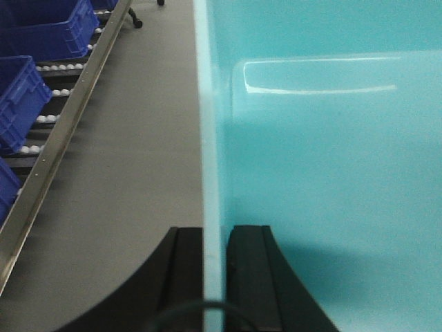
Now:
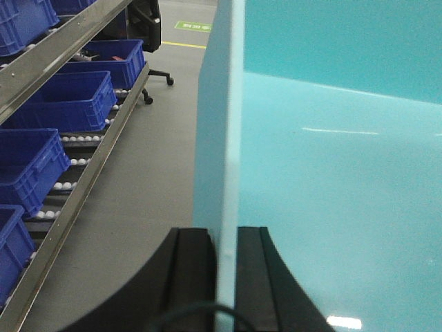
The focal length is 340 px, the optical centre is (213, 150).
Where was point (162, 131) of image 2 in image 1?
[154, 57]
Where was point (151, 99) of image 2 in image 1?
[140, 22]
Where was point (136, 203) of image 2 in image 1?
[129, 135]
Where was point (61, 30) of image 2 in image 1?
out of view
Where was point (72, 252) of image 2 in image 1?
[67, 186]
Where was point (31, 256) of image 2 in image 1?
[17, 193]
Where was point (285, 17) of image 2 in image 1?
out of view
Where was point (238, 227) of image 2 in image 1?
on the gripper
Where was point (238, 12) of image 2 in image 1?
out of view
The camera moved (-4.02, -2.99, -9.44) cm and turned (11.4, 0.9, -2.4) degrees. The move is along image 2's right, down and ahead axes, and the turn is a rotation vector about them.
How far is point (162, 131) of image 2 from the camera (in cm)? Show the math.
Same point in image 1: (154, 57)
Lens distortion: small
Corrected for the turn = (154, 57) rotated by (-11.4, -0.9, 2.4) degrees = (153, 124)
Disparity in x = 153 - 162 = -9 px, too small to triangulate
Estimated depth ~ 205.7 cm
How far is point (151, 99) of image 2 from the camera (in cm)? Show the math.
Same point in image 1: (140, 22)
Lens distortion: small
Corrected for the turn = (140, 22) rotated by (-11.4, -0.9, 2.4) degrees = (142, 92)
Disparity in x = 142 - 151 = -9 px, too small to triangulate
Estimated depth ~ 233.3 cm
